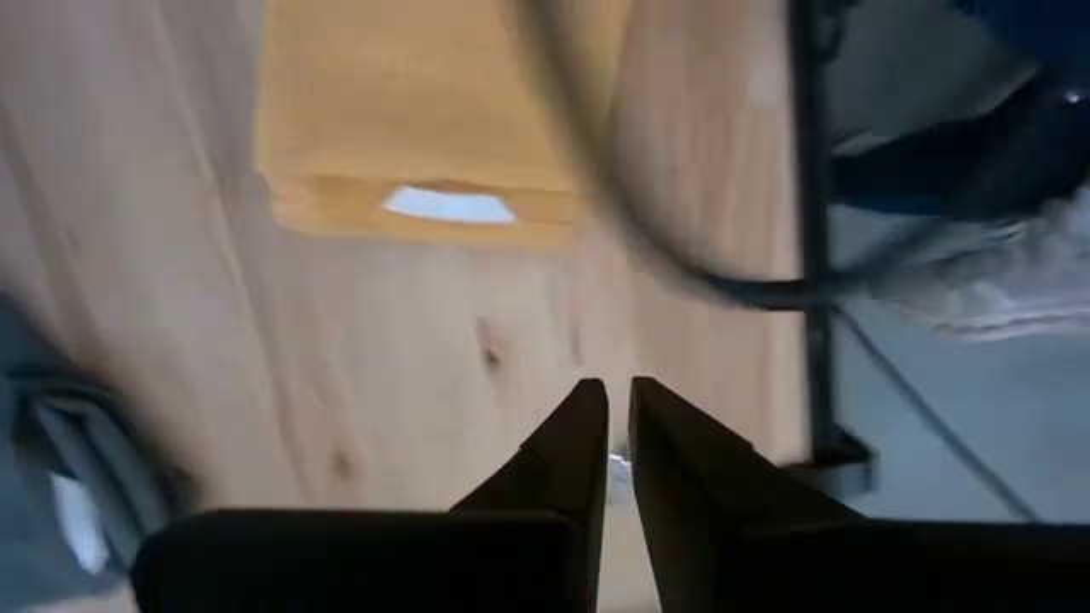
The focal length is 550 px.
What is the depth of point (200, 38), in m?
0.283
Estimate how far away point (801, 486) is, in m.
0.064
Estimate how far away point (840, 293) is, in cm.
32.6
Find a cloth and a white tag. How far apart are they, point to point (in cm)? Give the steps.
Cloth: at (402, 103), depth: about 29.3 cm
White tag: at (421, 203), depth: about 30.6 cm
Gap across the image: about 5.2 cm
Depth gap = 30.6 - 29.3 = 1.3 cm
Straight-line distance = sqrt(gap across the image^2 + depth gap^2) = sqrt(5.2^2 + 1.3^2) = 5.4 cm
